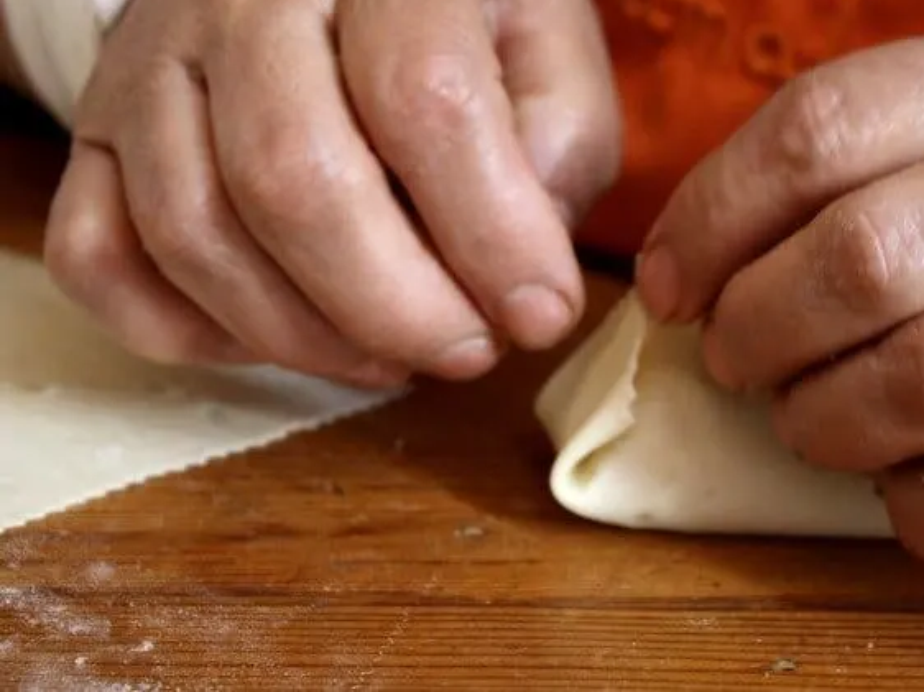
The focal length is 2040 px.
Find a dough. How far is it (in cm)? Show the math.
Position in the image: (684, 444)
Edge pixels: (549, 382), (888, 536)
Apparent size = sqrt((888 - 549)^2 + (536 - 382)^2) = 372 px
Physical size ≈ 5.6 cm
Depth = focal length * physical size / apparent size = 2040 * 5.6 / 372 = 30.7 cm
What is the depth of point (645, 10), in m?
0.407
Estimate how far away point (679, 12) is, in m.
0.402
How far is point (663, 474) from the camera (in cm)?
30.4
